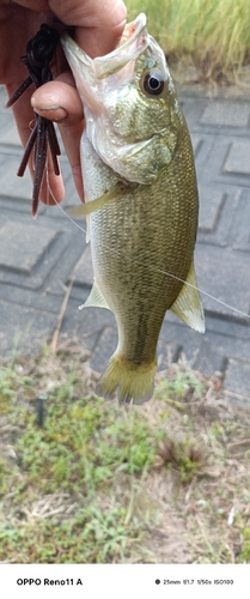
> Measure longest side of the largemouth bass.
7.9 inches
> Not the length, the width: how wide is the fishing lure?
1.0 inches
> How wide does the hand have to open to take the largemouth bass?
2.5 inches
> In the real world, how long is the fishing lure?
3.9 inches
